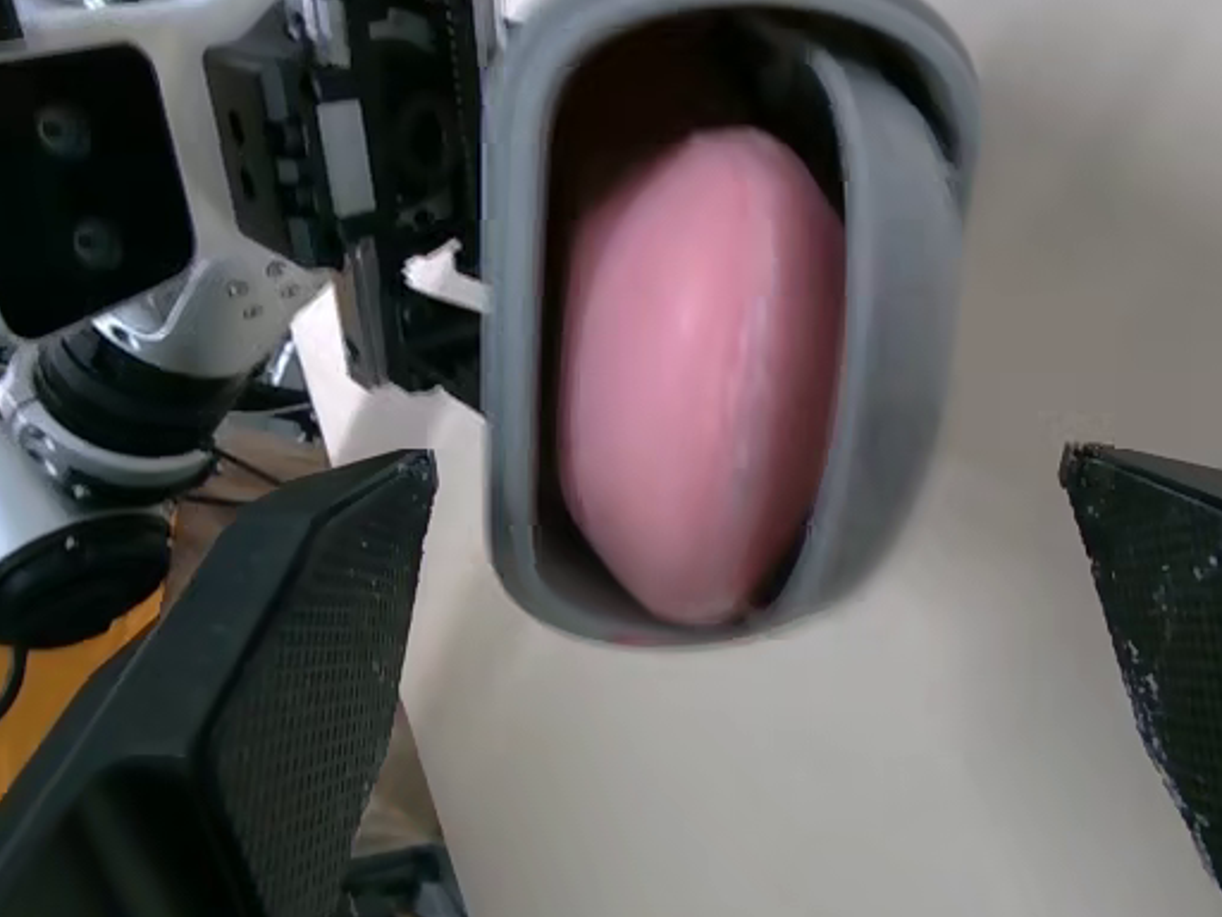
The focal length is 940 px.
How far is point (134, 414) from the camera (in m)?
0.294
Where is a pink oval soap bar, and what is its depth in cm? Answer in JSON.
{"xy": [700, 337], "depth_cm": 7.3}
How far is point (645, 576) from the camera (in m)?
0.083
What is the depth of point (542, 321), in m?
0.089
